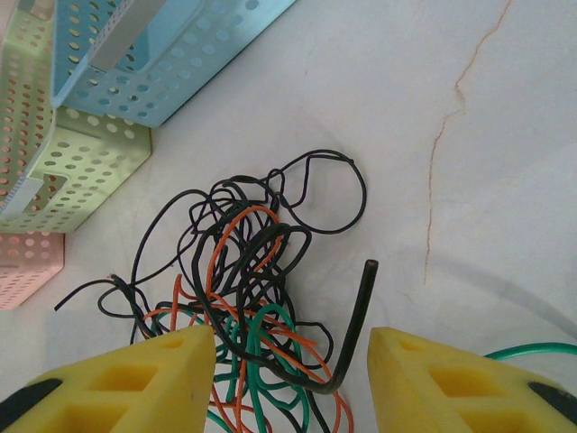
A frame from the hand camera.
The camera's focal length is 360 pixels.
If a printed copy of the photo were rotated by 180 degrees twice, where would the pink basket at 31,256 be, right or left?
A) left B) right

A

Is the gripper's horizontal pixel coordinate larger or smaller than the thin brownish crack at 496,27's, when x is measured from the right edge of the camera image?
A) smaller B) larger

B

Which way, right or left, would I slide the gripper in a photo edit to move it away from the thin brownish crack?
A) left B) right

A

